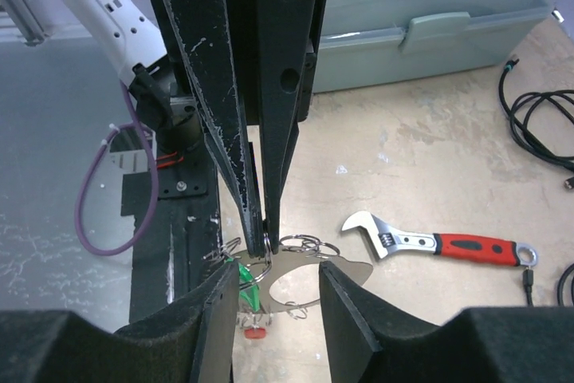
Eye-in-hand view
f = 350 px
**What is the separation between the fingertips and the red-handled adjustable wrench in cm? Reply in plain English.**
Around 37.4 centimetres, I'd say.

